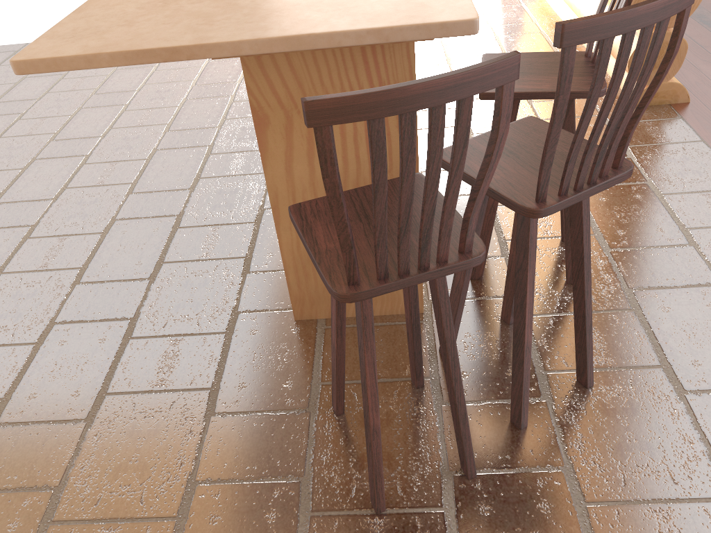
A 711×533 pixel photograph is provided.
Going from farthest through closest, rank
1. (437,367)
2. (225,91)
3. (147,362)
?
(225,91), (147,362), (437,367)

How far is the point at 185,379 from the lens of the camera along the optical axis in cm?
236

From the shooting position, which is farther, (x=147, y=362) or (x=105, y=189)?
(x=105, y=189)

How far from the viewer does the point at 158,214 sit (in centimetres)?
335

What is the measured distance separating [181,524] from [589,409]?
1366mm

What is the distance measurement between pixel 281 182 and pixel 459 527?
125cm

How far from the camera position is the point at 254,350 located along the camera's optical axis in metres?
2.45

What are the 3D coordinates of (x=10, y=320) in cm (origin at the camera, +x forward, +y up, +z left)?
(274, -24, 154)

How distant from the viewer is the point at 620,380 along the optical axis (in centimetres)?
216

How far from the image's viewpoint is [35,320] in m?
2.72

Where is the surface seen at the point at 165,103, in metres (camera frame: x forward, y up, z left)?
(4.61, 1.22, 1.42)

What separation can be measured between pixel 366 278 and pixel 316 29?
65 centimetres

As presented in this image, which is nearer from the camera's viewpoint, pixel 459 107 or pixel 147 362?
pixel 459 107

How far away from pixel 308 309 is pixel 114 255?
118cm

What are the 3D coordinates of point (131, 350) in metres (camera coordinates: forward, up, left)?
(2.51, -0.34, 0.91)

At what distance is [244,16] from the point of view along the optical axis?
1.69 metres

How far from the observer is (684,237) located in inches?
109

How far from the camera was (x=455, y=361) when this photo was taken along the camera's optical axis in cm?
166

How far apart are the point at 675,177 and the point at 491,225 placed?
1307 mm

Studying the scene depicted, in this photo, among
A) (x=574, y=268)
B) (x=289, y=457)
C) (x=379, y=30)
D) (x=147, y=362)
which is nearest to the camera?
(x=379, y=30)

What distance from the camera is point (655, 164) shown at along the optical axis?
3.28m

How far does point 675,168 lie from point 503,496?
7.24ft

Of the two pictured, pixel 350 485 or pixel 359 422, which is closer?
pixel 350 485
